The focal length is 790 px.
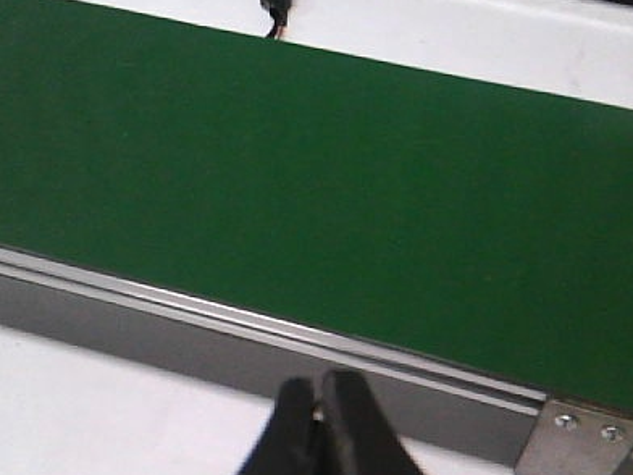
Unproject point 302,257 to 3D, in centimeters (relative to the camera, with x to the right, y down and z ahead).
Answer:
(-0.5, 0.8, 31.2)

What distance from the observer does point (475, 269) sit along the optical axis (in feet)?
1.010

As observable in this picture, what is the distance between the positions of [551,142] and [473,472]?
0.472 ft

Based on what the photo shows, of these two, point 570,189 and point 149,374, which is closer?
point 570,189

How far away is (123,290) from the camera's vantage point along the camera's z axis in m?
0.312

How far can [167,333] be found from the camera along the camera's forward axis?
0.328 metres

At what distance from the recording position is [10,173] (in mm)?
341

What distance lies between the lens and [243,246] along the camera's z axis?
0.316 metres

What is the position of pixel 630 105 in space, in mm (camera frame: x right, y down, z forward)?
(181, -76, 458)

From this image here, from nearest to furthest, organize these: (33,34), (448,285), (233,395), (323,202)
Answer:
(448,285) < (323,202) < (233,395) < (33,34)

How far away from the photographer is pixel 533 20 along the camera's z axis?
503mm

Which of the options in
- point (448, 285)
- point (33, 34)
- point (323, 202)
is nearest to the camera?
point (448, 285)

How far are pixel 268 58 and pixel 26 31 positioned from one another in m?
0.123

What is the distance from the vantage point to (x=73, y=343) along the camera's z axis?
0.370m

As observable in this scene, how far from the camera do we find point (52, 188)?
335 mm

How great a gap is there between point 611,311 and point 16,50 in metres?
0.295

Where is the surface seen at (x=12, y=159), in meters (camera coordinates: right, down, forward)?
(-0.132, -0.034, 0.346)

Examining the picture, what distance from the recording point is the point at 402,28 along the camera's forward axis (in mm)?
501

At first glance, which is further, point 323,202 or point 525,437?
point 323,202

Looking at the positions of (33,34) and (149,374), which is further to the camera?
(33,34)

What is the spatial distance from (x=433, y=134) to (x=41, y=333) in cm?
20.2

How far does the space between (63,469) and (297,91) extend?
0.634 ft

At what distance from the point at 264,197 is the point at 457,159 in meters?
0.085
